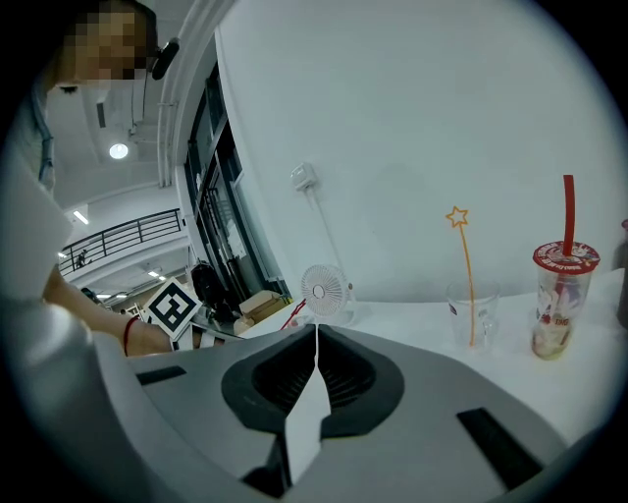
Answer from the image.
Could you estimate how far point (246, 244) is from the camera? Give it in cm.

roughly 164.2 centimetres

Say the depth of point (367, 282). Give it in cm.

roughly 52.0 centimetres

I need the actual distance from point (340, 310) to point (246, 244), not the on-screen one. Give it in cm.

roughly 156.9 centimetres

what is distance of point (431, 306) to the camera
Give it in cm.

roughly 30.0 centimetres

